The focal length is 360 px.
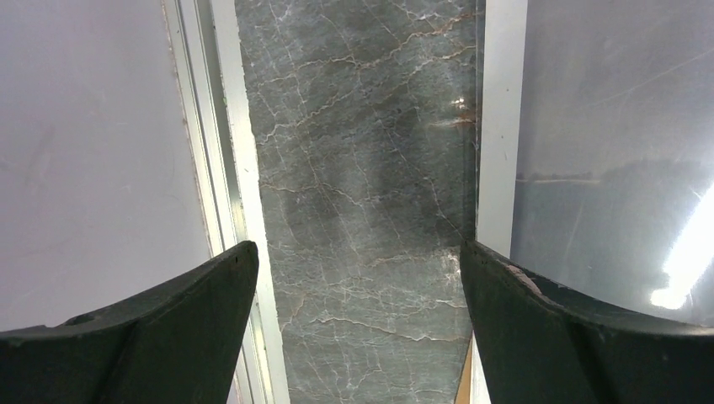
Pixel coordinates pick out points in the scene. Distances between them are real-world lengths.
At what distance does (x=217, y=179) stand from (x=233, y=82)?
8.8 cm

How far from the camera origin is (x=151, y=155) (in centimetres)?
21.7

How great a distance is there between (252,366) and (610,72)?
0.817 ft

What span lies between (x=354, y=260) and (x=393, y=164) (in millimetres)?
51

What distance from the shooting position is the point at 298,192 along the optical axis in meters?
0.169

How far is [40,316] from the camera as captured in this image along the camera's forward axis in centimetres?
16.7

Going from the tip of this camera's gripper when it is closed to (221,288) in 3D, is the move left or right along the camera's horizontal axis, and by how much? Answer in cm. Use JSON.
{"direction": "left", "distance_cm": 4.0}

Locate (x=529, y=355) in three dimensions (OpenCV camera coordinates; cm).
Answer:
(4.1, 3.8, 8.9)

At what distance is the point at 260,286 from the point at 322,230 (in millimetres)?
65

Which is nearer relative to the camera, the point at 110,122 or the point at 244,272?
the point at 244,272

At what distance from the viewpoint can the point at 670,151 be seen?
0.116 m

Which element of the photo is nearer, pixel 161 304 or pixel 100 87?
pixel 161 304

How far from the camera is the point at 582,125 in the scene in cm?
12.1

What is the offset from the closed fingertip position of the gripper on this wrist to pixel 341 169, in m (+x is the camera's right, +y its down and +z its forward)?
(-0.007, -0.033, 0.008)

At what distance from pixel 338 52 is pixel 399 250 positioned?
3.38 inches

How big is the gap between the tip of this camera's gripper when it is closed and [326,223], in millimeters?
27

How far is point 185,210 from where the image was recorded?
24.5cm

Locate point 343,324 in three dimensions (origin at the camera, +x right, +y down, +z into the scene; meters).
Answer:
(-0.010, 0.062, 0.186)

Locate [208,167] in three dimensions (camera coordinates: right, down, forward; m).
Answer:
(-0.103, -0.024, 0.243)

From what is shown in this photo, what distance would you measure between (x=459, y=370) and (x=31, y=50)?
238 mm

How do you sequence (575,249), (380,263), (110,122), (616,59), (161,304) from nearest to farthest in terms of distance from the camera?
(161,304) → (616,59) → (575,249) → (380,263) → (110,122)

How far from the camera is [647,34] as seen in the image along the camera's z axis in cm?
10.8

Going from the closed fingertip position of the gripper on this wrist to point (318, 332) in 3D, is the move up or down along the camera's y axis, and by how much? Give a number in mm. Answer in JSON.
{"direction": "down", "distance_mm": 50}

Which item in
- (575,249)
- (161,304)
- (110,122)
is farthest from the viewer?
(110,122)

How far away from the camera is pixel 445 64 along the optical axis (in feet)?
0.427

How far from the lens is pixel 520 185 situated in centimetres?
13.4

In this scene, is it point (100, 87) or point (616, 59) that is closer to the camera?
point (616, 59)
